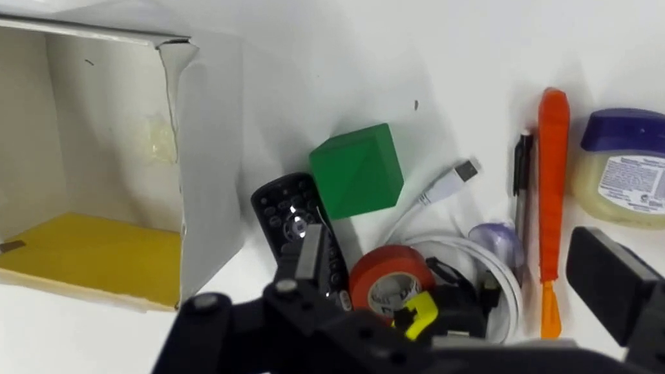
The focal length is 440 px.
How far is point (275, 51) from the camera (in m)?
0.331
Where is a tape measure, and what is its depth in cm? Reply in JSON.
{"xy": [448, 305], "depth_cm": 32.3}
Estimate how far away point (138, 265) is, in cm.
33.9
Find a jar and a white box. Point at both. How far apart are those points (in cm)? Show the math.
Jar: at (640, 181), depth ≈ 26.5 cm
White box: at (211, 168), depth ≈ 30.2 cm
Difference across the image ≈ 27.0 cm
Depth difference = 30.2 - 26.5 = 3.7 cm
Straight-line distance = √(difference across the image² + depth difference²) = √(27.0² + 3.7²) = 27.3 cm
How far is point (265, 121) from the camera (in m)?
0.350
